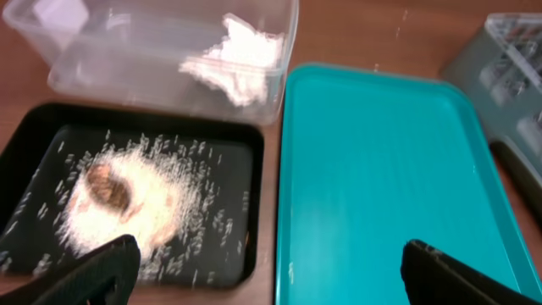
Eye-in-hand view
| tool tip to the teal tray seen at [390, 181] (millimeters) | 313 |
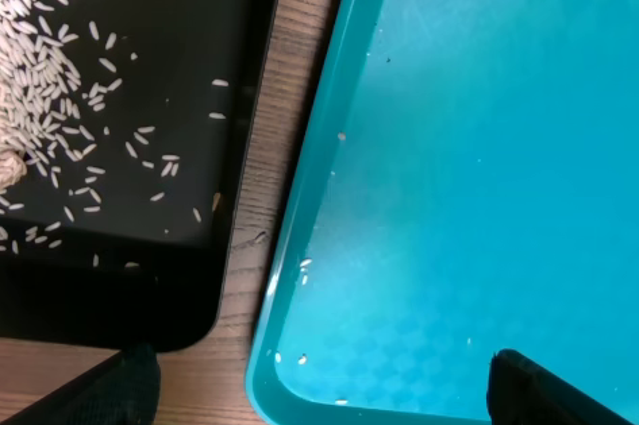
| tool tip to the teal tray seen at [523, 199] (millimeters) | 156 |
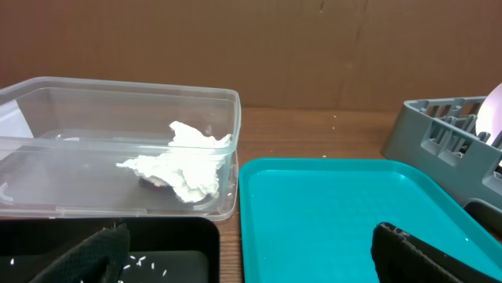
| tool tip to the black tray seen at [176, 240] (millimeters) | 195 |
